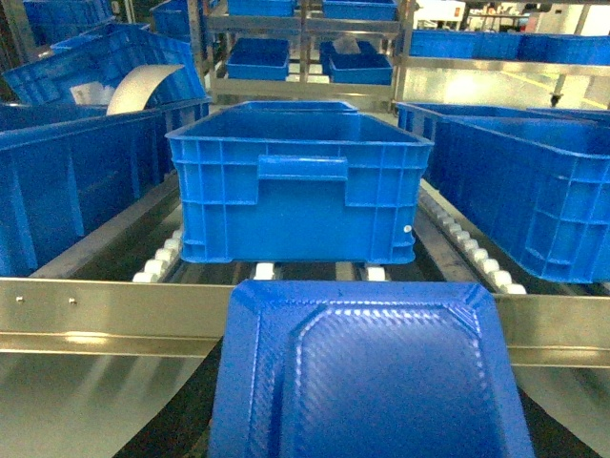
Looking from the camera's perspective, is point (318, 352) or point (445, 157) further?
point (445, 157)

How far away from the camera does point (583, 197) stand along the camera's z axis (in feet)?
1.435

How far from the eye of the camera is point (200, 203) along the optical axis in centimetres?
46.0

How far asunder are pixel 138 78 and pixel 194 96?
11.78 inches

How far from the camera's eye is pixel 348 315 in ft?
0.234

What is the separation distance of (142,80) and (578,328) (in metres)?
0.850

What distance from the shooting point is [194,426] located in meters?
0.069

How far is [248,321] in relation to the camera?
0.072 meters

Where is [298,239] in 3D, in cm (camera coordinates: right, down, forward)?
(-1.8, 0.1, 49.4)

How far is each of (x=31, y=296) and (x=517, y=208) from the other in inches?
23.92

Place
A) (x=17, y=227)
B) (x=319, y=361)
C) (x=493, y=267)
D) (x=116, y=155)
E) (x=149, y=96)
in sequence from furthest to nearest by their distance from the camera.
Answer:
(x=149, y=96)
(x=116, y=155)
(x=493, y=267)
(x=17, y=227)
(x=319, y=361)

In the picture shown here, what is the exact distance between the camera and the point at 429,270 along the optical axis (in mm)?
511

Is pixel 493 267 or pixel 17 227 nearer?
pixel 17 227

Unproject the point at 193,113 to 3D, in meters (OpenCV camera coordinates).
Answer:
(-0.335, -0.357, 1.086)

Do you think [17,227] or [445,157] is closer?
[17,227]

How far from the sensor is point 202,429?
69mm

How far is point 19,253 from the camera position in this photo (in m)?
0.434

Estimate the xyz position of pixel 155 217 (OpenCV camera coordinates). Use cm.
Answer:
(-26.7, -3.8, 65.5)

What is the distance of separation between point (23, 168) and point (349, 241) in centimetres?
38.3

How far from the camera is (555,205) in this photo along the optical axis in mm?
456

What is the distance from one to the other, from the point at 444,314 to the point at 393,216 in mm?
426

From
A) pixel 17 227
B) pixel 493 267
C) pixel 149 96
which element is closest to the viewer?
pixel 17 227

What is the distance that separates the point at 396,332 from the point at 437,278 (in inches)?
17.30
